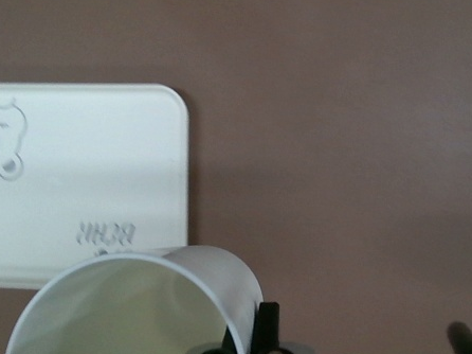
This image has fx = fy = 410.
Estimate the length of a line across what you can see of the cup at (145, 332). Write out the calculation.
True span ≈ 8.3 cm
Endpoints: (12, 335), (252, 331)
Span in pixels = √((252 − 12)² + (335 − 331)²) = 240 px
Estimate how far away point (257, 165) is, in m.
0.432
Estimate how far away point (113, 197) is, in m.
0.443
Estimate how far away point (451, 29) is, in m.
0.410
